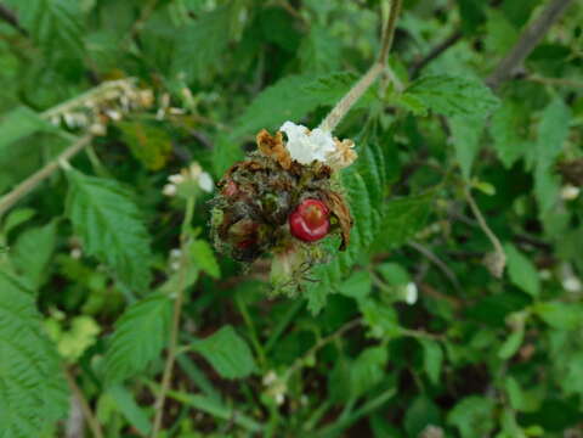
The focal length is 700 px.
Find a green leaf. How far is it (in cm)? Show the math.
Location: (362, 213)
Edge pixels: (317, 312), (389, 133)
Apparent size = sqrt((389 - 317)**2 + (312 - 133)**2) = 193 px
Real size ~ 2.5 cm
Distance = focal length * real size / apparent size = 700 * 2.5 / 193 = 9.1 cm
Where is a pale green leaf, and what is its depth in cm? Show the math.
Location: (109, 226)
Edge pixels: (72, 169), (147, 286)
Apparent size = sqrt((147 - 72)**2 + (286 - 169)**2) = 139 px
Real size ~ 2.6 cm
Distance = focal length * real size / apparent size = 700 * 2.6 / 139 = 13.1 cm
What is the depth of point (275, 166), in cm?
7.5
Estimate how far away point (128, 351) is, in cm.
12.6
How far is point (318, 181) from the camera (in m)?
0.075
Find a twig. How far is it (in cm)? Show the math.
Location: (498, 253)
Edge pixels: (467, 187), (501, 276)
Apparent size = sqrt((501 - 467)**2 + (276 - 187)**2) = 95 px
Real size ~ 1.6 cm
Distance = focal length * real size / apparent size = 700 * 1.6 / 95 = 11.8 cm
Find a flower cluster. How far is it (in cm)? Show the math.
Location: (284, 201)
Edge pixels: (245, 260), (329, 133)
Apparent size = sqrt((329 - 245)**2 + (260 - 133)**2) = 152 px
Real size ~ 1.6 cm
Distance = focal length * real size / apparent size = 700 * 1.6 / 152 = 7.4 cm
